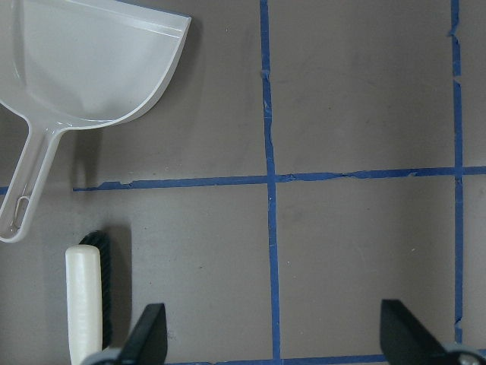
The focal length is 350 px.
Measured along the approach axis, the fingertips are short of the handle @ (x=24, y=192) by 21 cm.
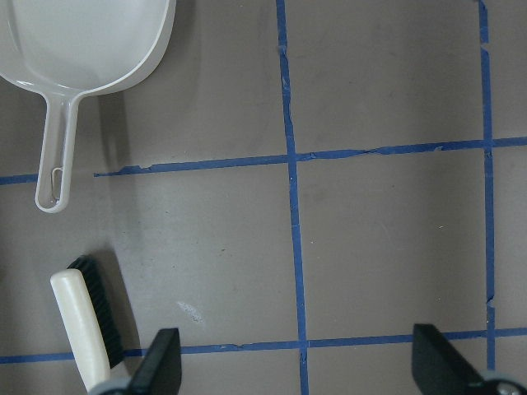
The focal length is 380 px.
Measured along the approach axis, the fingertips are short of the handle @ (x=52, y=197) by 25 cm.
